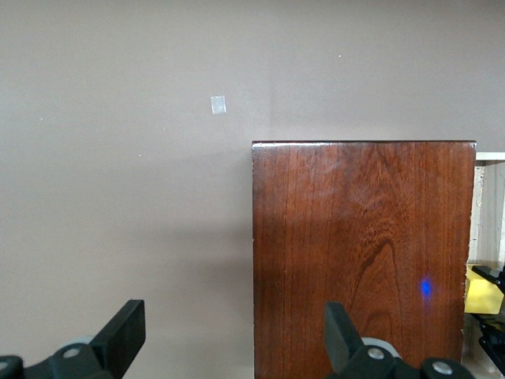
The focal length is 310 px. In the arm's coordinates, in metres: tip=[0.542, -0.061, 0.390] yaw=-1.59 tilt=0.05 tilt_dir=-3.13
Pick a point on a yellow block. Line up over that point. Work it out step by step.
Yellow block: pixel (484, 298)
Spot straight below the gripper: (249, 197)
Offset right in the picture ≈ 0.318 m
Offset up in the picture ≈ -0.119 m
Picture right, in the arm's axes = (cos(yaw), sin(yaw)) = (cos(-1.59), sin(-1.59)) = (-0.019, -1.000)
Picture up, in the arm's axes = (-sin(yaw), cos(yaw)) = (1.000, -0.019)
Move = offset right * picture right + offset up * picture up = 0.318 * (-0.019, -1.000) + (-0.119) * (1.000, -0.019) = (-0.125, -0.316) m
Target = tip + move = (0.542, -0.061) + (-0.125, -0.316) = (0.417, -0.377) m
Distance to move = sqrt((-0.125)^2 + (-0.316)^2) = 0.340 m
Lined up before the move (within 0.02 m)? 0.340 >= 0.02, so no
